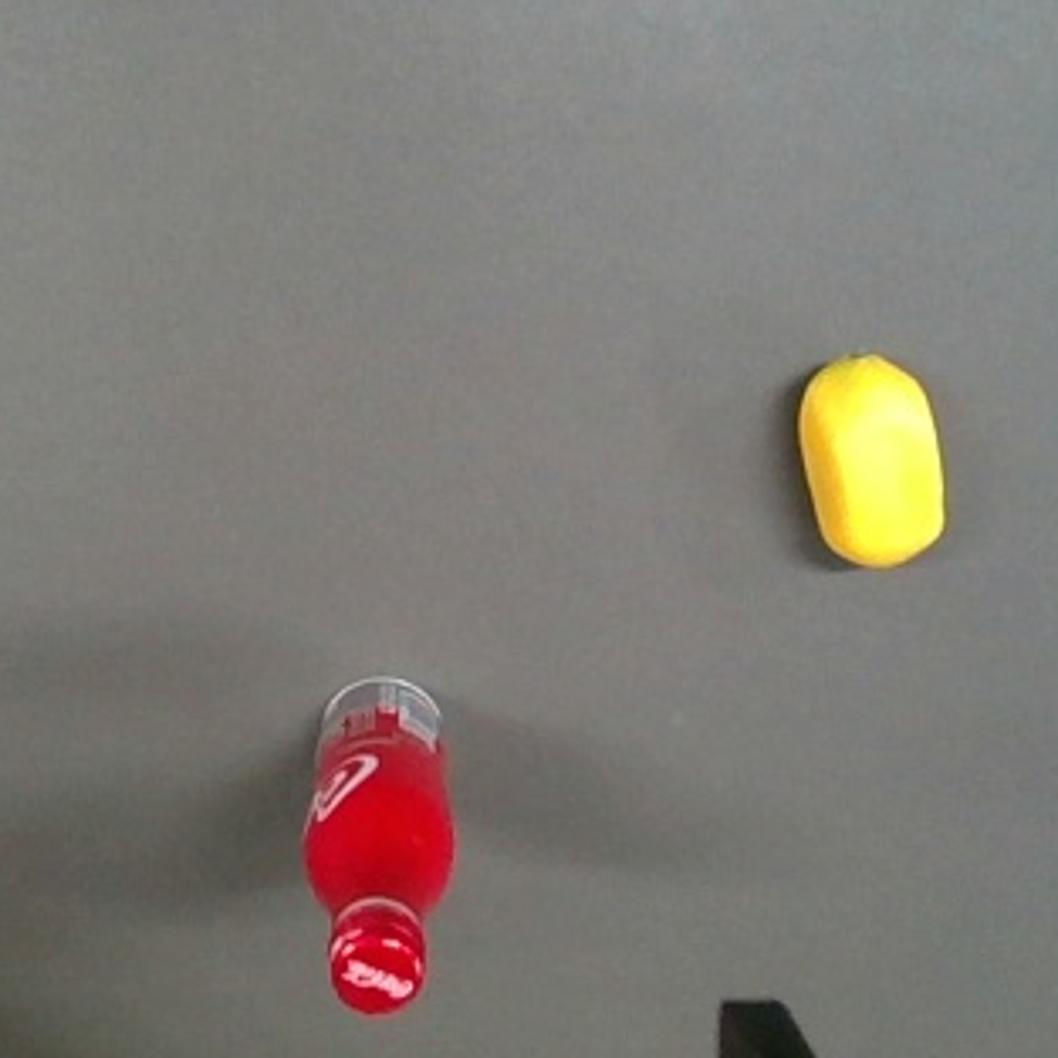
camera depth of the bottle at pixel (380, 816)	431 millimeters.
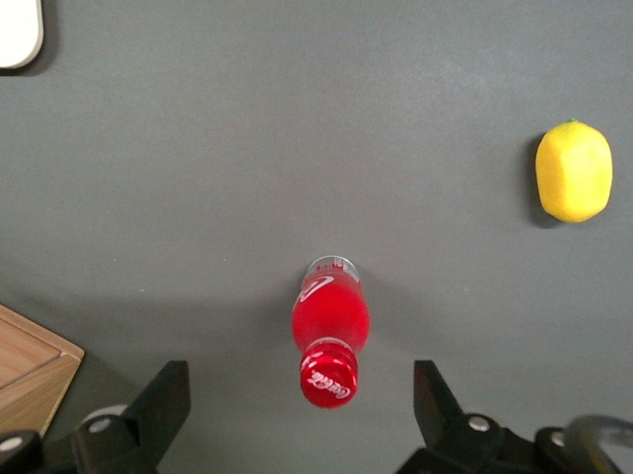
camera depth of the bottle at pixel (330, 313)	223 millimeters.
